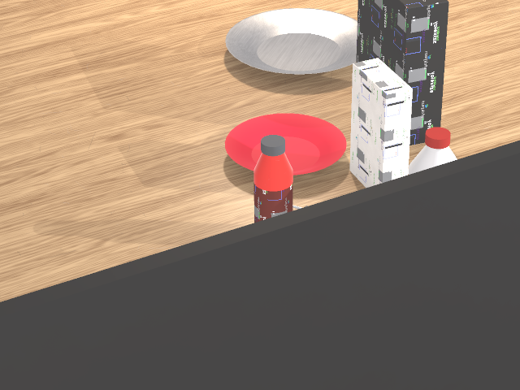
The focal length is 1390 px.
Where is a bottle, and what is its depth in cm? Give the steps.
Pixel: (272, 179)
Endpoints: (253, 178), (292, 178)
Size in pixels = 292 − 253 = 39 px
Physical size ≈ 4.8 cm
Distance = focal length × physical size / size in pixels = 1390 × 4.8 / 39 = 171.1 cm
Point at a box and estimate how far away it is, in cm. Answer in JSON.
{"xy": [409, 51], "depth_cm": 187.5}
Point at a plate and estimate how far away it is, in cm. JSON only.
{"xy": [295, 41], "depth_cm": 223.1}
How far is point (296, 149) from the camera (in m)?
1.948
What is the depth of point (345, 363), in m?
1.405
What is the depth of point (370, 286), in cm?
136.7
